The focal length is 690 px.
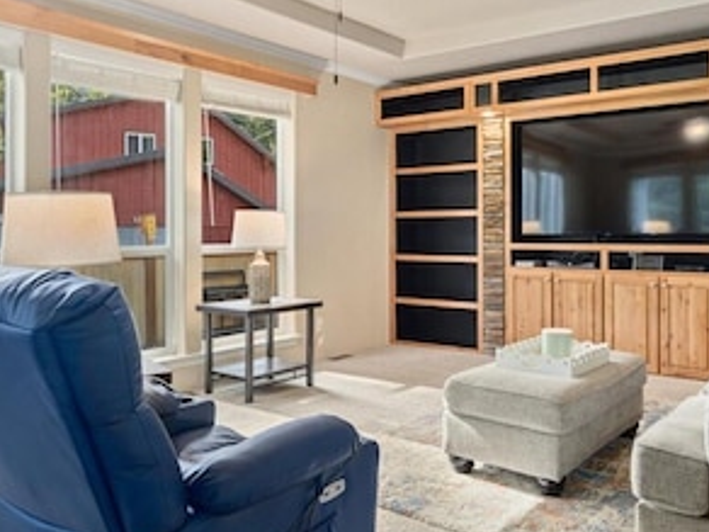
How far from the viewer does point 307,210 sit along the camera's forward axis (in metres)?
5.55

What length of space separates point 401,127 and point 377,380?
2398mm

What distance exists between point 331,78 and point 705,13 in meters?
2.89

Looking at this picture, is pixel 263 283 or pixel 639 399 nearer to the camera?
pixel 639 399

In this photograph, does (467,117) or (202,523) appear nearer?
(202,523)

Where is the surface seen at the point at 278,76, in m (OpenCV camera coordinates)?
(-0.54, -1.39, 5.08)

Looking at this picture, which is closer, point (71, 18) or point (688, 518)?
point (688, 518)

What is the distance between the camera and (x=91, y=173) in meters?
4.27

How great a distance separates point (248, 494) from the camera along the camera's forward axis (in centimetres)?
155

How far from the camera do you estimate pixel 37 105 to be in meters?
3.93

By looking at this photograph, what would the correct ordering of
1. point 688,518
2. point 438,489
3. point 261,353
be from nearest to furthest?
1. point 688,518
2. point 438,489
3. point 261,353

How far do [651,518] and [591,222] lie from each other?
11.4 feet

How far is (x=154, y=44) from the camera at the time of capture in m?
4.35

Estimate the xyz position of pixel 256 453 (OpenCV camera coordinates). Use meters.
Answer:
(-0.21, 0.41, 1.60)

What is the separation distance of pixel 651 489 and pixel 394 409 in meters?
2.19

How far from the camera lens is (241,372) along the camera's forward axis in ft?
15.7

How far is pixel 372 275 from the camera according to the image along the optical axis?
6179mm

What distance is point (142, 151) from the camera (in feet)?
14.9

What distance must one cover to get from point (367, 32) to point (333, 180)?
1.26 meters

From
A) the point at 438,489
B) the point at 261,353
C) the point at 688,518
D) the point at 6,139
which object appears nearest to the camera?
the point at 688,518

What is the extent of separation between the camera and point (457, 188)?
242 inches

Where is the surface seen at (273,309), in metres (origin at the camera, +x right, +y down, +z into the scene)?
(-0.48, 0.26, 4.40)

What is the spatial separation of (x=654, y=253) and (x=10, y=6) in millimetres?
4272
